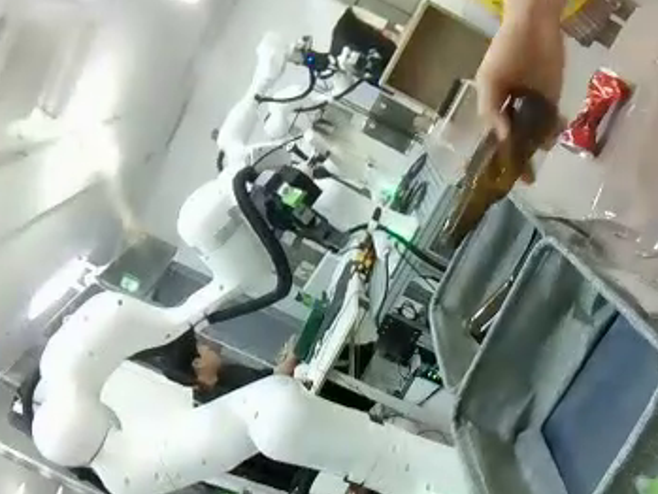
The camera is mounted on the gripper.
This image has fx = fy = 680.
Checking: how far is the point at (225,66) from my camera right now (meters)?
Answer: Around 5.626 m.
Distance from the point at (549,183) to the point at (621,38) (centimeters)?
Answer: Looks like 26.4 cm.
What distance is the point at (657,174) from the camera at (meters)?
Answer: That's 0.684 m.
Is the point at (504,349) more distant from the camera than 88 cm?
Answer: No
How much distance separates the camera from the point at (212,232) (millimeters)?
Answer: About 1090 mm from the camera.
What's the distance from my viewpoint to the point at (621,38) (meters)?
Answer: Approximately 0.970 m.
